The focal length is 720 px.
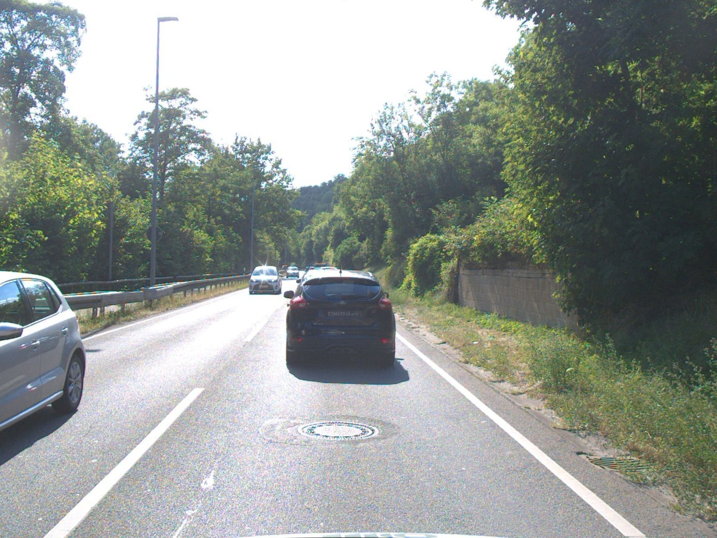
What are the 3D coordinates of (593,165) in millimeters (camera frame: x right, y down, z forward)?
(3839, -1621, 11939)

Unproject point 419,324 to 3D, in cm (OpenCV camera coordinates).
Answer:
(166, 143, 1971)

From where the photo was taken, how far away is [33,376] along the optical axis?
6910 millimetres

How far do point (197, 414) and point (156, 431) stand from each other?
2.53ft

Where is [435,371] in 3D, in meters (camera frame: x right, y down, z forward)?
(1.16, 1.46, 10.87)

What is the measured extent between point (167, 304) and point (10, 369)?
18.3 m

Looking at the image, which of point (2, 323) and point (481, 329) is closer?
point (2, 323)

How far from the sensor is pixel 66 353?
7.27 meters

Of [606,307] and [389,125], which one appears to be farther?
[389,125]

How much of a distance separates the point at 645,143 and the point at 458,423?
621cm

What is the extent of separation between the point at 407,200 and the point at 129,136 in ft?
67.3

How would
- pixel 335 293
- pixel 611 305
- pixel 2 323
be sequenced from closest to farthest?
pixel 2 323, pixel 335 293, pixel 611 305

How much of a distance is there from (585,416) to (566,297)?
6032 mm

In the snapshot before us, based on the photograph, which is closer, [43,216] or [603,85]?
[603,85]

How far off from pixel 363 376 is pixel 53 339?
4511 mm

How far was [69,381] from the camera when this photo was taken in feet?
24.1

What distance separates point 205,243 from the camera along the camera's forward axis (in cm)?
5556

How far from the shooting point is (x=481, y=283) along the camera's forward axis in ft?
74.9

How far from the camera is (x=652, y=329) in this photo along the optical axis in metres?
10.8

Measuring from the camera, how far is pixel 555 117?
44.8 ft

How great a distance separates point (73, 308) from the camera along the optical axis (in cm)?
853

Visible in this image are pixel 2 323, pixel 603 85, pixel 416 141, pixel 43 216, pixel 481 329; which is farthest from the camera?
pixel 416 141

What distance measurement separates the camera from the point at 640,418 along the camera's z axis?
20.4 feet
